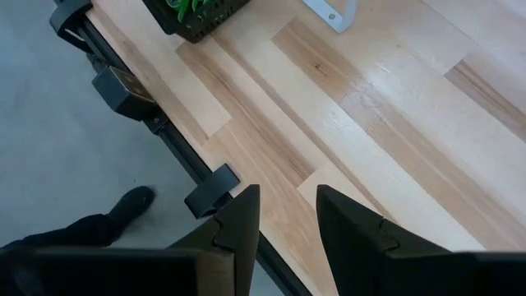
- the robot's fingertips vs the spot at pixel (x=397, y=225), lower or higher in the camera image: higher
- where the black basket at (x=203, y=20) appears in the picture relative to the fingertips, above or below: above
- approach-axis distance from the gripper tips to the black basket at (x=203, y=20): 21 cm
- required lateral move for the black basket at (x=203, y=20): left
